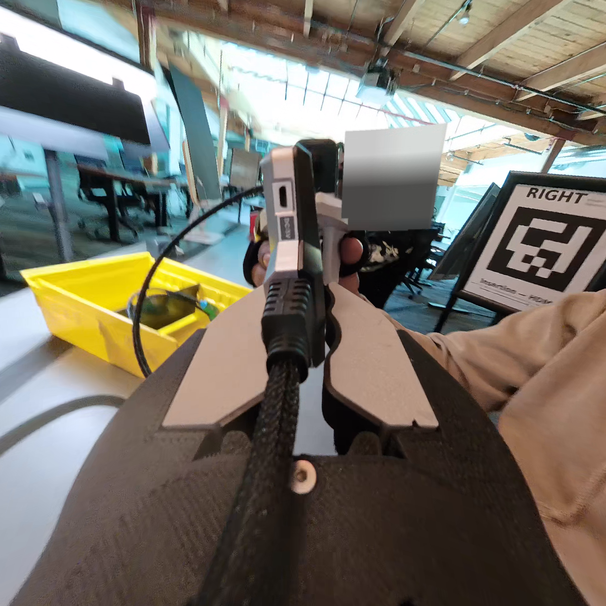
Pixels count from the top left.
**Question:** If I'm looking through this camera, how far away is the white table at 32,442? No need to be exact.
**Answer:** 27 cm

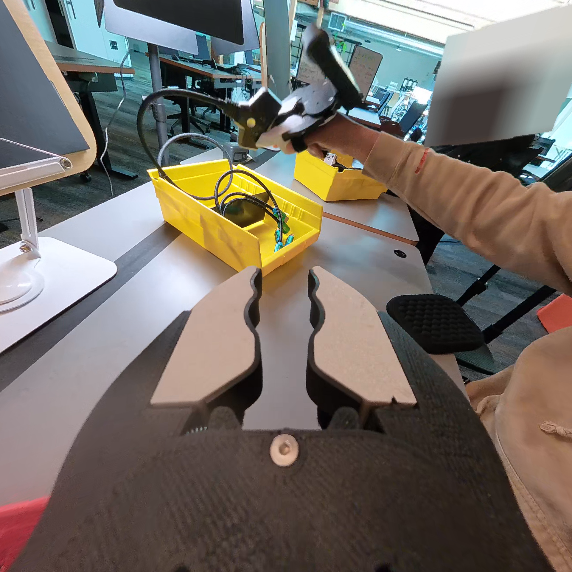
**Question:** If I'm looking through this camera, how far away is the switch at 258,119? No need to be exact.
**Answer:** 40 cm

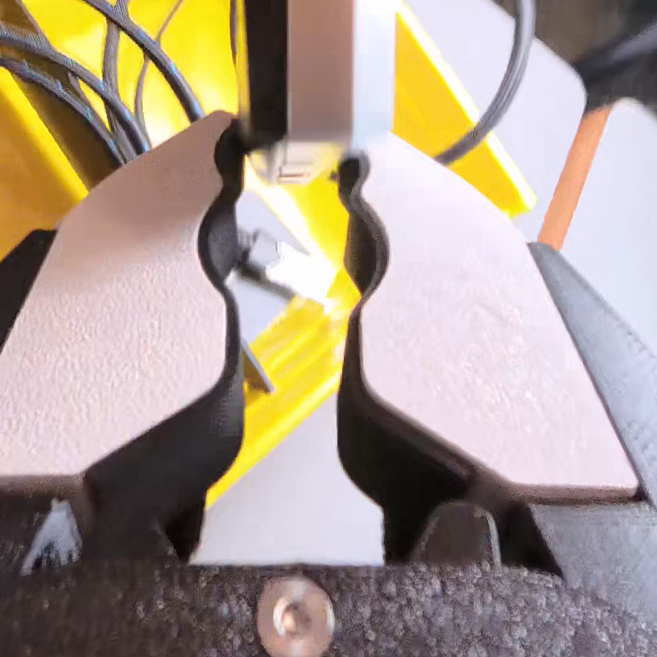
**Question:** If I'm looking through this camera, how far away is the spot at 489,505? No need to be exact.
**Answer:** 7 cm

